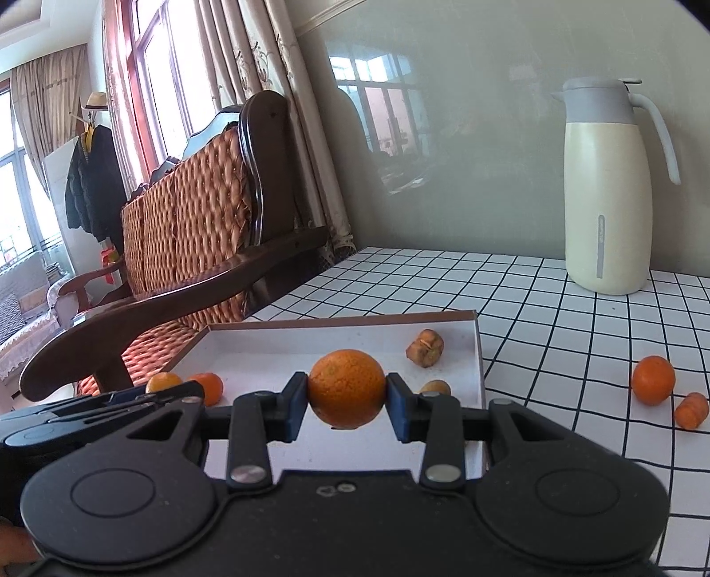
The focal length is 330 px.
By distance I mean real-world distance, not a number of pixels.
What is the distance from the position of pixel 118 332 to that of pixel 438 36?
712 mm

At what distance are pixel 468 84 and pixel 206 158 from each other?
2.084 feet

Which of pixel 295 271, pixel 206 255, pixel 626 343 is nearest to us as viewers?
pixel 626 343

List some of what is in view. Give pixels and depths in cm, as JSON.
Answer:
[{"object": "white tabletop", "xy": [443, 284], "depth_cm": 47.1}, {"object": "pale grey-green wall", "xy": [466, 132], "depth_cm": 49.1}, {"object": "cream thermos jug", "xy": [608, 190], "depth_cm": 27.7}, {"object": "straw hat", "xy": [95, 102], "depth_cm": 145.6}]

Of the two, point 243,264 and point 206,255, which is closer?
point 243,264

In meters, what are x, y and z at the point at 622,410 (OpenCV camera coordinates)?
(0.222, 0.088, 0.187)

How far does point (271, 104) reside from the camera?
0.616 m

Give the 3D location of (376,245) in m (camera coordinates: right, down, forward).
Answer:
(0.066, -0.126, 0.740)

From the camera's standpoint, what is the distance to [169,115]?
1.338 m

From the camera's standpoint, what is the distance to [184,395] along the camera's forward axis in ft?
0.633

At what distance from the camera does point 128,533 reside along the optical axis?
3.4 centimetres

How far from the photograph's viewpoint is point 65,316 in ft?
4.983

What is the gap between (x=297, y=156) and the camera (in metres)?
0.686

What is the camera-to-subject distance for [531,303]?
1.201 feet

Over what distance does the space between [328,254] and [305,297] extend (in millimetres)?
252

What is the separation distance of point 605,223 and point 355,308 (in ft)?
1.160

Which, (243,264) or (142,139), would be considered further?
(142,139)

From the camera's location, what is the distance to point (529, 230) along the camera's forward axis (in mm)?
494
